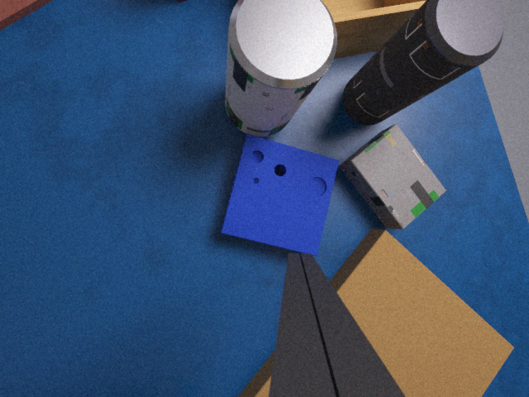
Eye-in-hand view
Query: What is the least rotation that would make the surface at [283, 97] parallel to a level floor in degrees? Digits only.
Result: 90
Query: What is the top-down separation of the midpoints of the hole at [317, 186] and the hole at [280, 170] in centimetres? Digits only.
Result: 3.7
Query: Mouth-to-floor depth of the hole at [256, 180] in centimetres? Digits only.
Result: 0.4
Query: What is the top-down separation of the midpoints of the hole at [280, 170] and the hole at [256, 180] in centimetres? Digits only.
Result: 2.4
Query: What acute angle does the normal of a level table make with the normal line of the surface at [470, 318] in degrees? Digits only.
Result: 0
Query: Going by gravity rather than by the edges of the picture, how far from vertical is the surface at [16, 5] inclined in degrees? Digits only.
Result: 89
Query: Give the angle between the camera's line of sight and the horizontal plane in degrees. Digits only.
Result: 81
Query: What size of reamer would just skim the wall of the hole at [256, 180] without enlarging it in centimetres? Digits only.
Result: 0.5
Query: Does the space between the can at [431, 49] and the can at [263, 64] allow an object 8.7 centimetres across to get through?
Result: no
